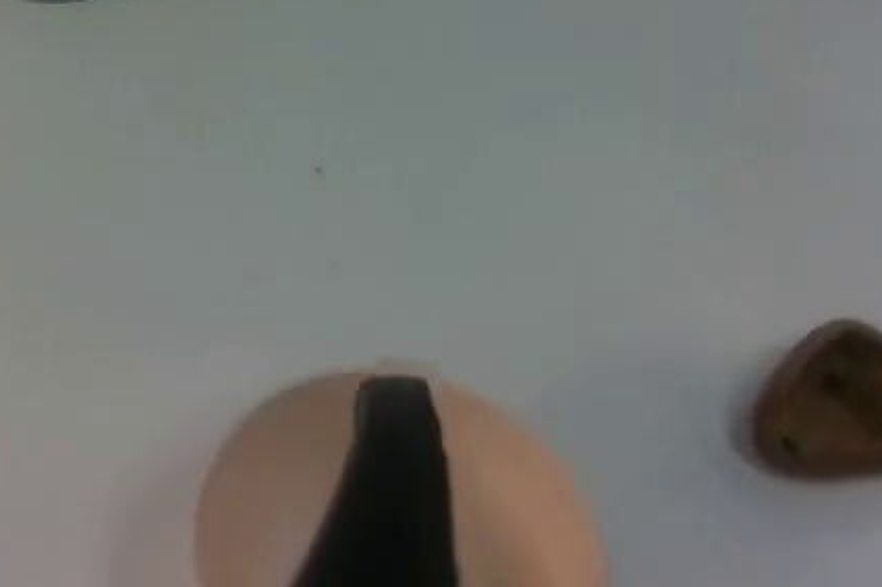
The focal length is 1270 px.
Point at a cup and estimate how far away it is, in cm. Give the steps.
Position in the image: (847, 397)
Edges: (842, 320), (842, 480)
Size in pixels = 480 - 320 = 160 px
Real size ≈ 7.6 cm
Depth = focal length · real size / size in pixels = 1270 · 7.6 / 160 = 60.3 cm
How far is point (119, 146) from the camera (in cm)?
66.7
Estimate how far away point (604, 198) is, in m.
0.680
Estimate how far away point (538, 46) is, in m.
0.769
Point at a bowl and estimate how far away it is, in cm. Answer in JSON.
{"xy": [521, 507], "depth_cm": 49.3}
